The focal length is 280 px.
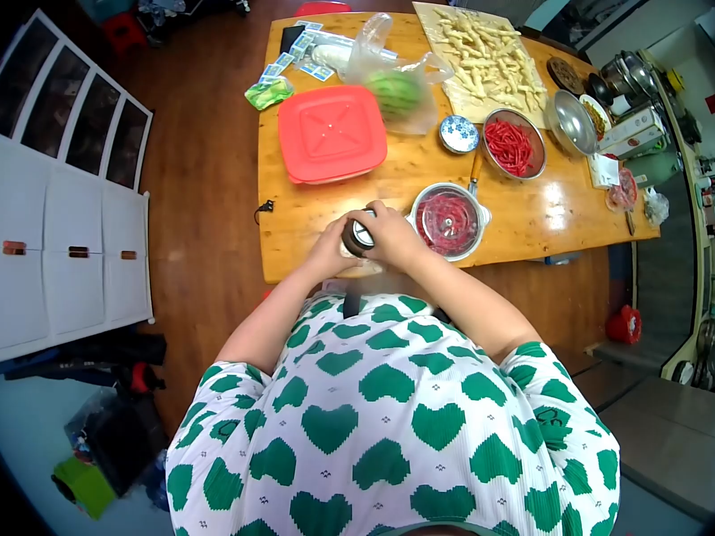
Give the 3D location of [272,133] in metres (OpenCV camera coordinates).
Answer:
(-0.237, -0.360, 0.661)

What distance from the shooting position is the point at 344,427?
0.193 meters

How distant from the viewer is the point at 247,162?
1315mm

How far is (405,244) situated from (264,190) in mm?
409

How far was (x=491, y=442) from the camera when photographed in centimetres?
17.2

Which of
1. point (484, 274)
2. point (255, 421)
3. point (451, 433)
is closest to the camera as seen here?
point (451, 433)

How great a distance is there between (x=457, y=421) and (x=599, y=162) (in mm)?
1040

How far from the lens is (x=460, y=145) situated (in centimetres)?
66.4

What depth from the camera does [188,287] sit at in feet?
4.594

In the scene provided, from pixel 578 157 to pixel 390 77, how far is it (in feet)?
2.509

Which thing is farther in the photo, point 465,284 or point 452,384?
point 465,284

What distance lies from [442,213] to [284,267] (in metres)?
0.397

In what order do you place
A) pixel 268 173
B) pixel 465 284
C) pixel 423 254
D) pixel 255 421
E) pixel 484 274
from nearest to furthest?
pixel 255 421 < pixel 465 284 < pixel 423 254 < pixel 268 173 < pixel 484 274

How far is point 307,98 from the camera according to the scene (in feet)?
1.720

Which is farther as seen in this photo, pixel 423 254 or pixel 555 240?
pixel 555 240

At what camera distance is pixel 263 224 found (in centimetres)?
66.2

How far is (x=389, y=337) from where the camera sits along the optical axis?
31.6 centimetres

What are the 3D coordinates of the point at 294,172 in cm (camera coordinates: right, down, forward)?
(-13.2, -19.7, 54.2)

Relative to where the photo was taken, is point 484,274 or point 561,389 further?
point 484,274

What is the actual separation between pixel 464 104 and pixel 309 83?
0.459 meters

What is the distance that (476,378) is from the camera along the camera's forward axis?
0.785ft

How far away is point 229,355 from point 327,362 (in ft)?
0.631

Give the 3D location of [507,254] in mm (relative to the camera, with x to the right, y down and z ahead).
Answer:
(420, -36, 693)
